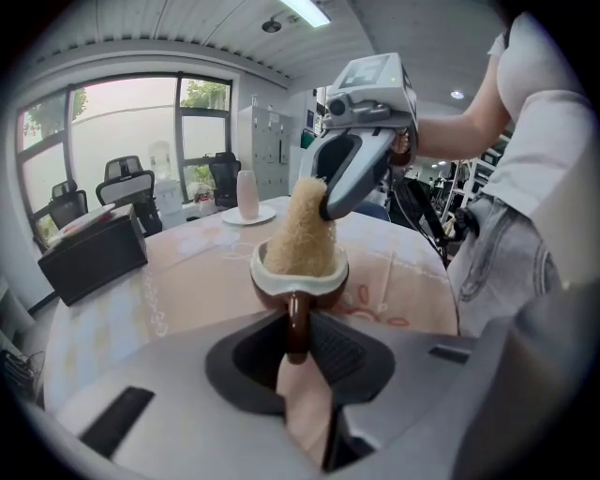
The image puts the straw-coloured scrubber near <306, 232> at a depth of 4 in.
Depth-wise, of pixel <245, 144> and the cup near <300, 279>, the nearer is the cup near <300, 279>.
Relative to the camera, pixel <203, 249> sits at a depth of 9 in.
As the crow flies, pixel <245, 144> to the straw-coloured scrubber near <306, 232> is 97 in.
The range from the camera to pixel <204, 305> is 6 in.
